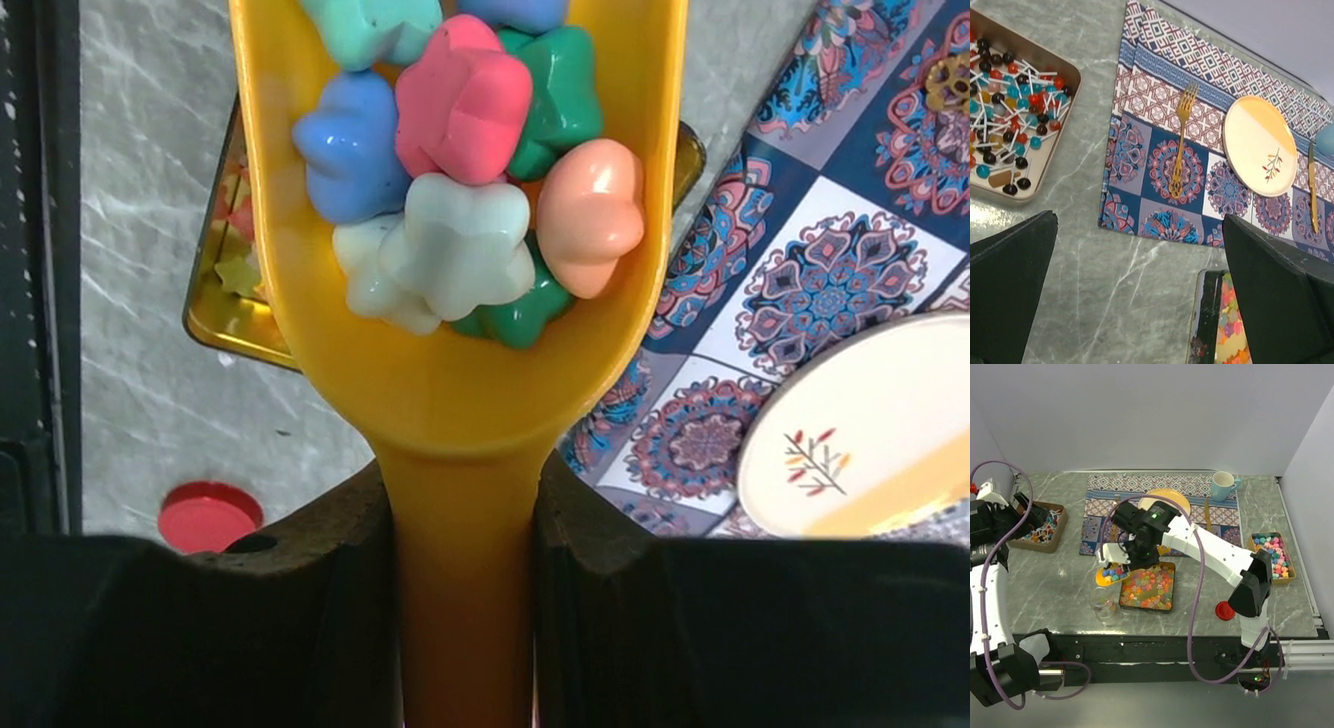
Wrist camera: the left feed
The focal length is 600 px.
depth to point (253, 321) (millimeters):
293
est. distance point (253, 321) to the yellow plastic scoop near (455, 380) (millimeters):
226
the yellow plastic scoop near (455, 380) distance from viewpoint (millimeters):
98
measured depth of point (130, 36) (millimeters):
237
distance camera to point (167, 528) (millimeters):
383
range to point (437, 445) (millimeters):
86
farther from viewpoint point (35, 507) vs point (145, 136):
point (35, 507)
